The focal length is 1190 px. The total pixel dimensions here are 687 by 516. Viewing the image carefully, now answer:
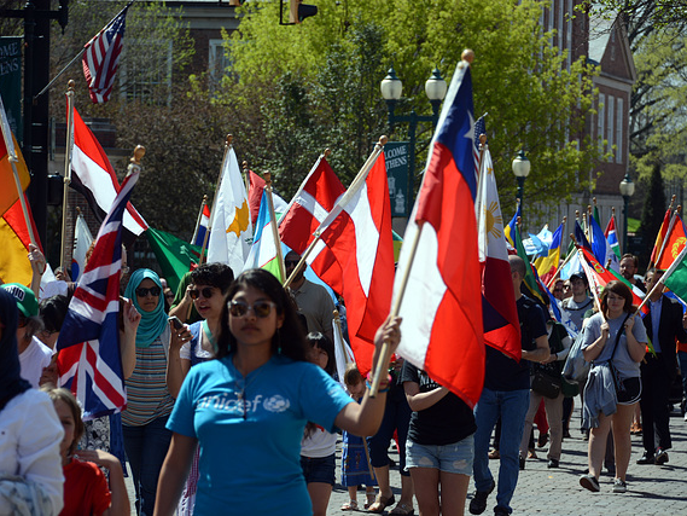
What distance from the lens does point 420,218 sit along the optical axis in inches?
186

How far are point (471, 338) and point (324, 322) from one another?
176 inches

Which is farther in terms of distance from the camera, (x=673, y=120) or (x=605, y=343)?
(x=673, y=120)

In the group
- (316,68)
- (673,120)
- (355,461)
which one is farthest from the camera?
(673,120)

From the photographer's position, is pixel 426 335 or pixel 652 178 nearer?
pixel 426 335

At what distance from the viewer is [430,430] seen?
716 centimetres

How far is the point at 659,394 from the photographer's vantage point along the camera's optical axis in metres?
12.2

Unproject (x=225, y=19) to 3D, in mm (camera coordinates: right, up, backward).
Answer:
(-4700, 9447, -47059)

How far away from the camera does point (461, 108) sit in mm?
5149

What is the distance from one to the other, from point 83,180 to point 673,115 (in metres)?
45.4

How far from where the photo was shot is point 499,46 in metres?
35.9

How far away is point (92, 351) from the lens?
6.18 meters

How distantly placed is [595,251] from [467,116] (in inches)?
492

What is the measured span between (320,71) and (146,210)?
6682 mm

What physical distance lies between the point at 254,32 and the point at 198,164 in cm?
645

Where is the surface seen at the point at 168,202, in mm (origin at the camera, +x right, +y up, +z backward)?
(-4849, 1538, -32808)

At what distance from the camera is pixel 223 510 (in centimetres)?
417

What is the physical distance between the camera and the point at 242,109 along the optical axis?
109 feet

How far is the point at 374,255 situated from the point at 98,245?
94.6 inches

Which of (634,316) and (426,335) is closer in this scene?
(426,335)

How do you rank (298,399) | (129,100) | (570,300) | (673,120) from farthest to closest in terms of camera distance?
(673,120) > (129,100) > (570,300) > (298,399)

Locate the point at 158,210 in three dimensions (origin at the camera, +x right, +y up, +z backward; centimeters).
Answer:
(-517, 132, -3312)

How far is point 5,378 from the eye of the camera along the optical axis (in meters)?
3.78
